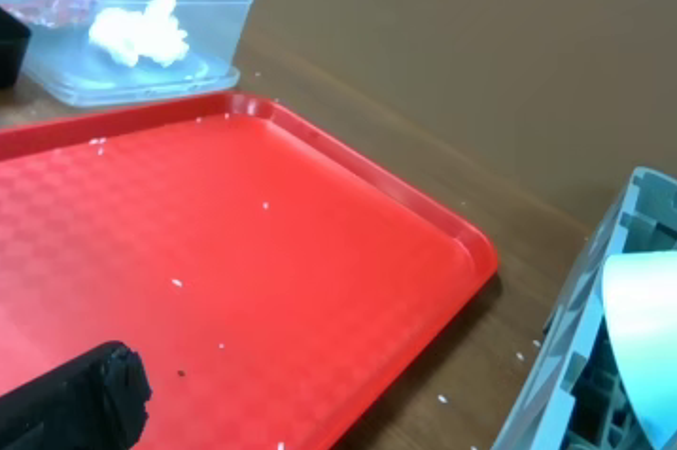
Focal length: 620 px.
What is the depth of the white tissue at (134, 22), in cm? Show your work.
Real size ≈ 6.9 cm
Opposite edges: (92, 26), (177, 19)
Apparent size = √((177 − 92)² + (26 − 19)²) = 85 px
Depth = focal length × real size / apparent size = 620 × 6.9 / 85 = 50.3 cm
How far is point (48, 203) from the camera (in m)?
0.373
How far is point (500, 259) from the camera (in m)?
0.515
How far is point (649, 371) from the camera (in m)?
0.287
